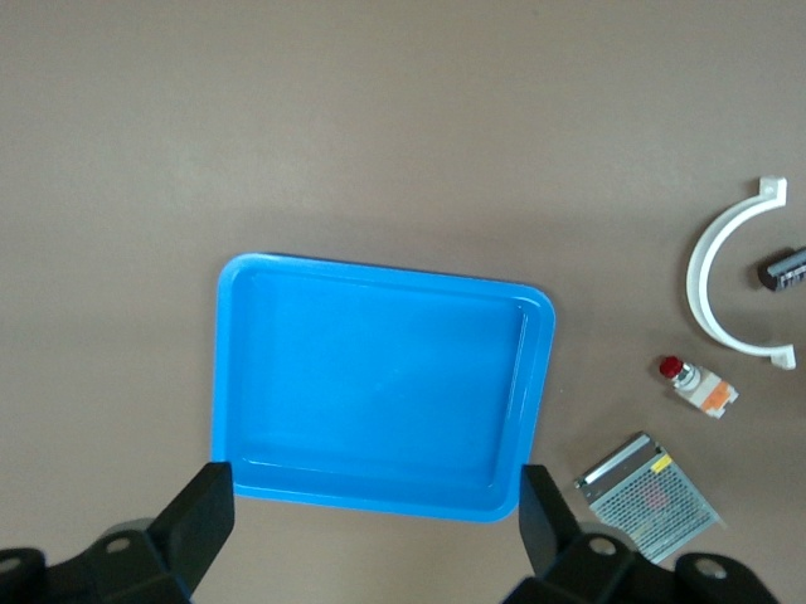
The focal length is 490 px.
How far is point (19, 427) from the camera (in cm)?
53.4
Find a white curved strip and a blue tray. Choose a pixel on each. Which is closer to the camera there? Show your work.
White curved strip: at (771, 198), depth ≈ 47.2 cm
Blue tray: at (379, 389), depth ≈ 52.7 cm
Depths: 47.2 < 52.7
Answer: white curved strip
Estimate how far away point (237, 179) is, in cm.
48.3
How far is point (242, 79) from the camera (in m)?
0.464
